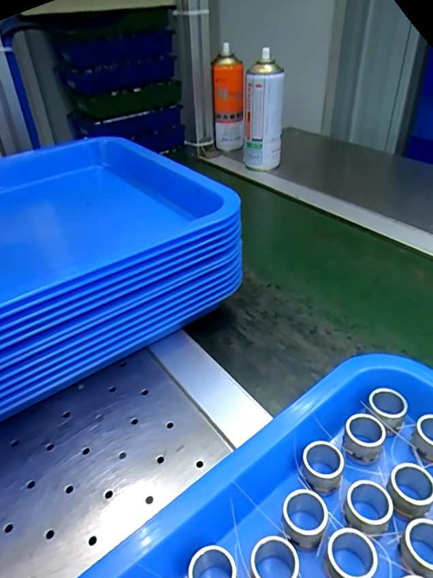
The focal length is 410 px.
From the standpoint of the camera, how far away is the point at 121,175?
0.536m

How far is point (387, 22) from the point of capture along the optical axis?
1.624m

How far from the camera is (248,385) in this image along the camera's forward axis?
1.118 ft

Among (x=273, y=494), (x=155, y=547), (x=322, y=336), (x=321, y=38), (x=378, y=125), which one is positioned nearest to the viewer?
(x=155, y=547)

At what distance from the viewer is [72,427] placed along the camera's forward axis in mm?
311

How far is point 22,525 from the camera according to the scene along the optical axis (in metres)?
0.258

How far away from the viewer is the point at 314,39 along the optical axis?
153.1 centimetres

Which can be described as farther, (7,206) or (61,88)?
(61,88)

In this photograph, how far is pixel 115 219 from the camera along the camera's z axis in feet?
1.974

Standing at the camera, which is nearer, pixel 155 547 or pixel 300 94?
pixel 155 547

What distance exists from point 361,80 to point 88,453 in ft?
6.330

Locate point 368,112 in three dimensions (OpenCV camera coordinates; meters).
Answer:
(0.654, -0.756, 1.756)

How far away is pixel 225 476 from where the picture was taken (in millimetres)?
238

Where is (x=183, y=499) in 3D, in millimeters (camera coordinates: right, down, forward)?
(-19, 118, 230)

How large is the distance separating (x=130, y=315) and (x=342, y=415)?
17.2cm

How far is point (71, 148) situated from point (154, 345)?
0.291m

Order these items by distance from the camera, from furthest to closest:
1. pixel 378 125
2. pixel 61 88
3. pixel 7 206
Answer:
pixel 378 125 > pixel 61 88 > pixel 7 206

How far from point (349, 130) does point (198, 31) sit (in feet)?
4.301

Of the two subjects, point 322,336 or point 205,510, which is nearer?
point 205,510

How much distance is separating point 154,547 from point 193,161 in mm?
695

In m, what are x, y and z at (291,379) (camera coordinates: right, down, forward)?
(0.063, 0.076, 0.345)

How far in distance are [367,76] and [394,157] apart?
37.2 centimetres

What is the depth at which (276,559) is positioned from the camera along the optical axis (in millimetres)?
231
